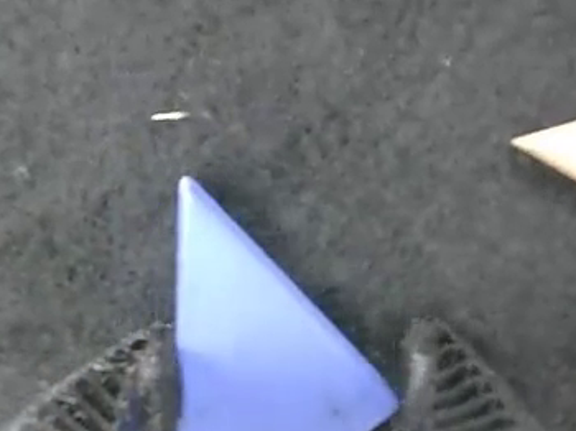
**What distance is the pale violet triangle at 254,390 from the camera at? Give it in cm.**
11.7 cm

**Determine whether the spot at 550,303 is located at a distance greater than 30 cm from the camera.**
no

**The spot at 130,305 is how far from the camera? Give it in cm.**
12.2 cm

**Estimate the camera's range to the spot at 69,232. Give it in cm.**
11.9 cm

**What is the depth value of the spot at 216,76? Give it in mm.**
115 mm

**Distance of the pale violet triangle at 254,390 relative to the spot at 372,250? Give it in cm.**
2.9 cm

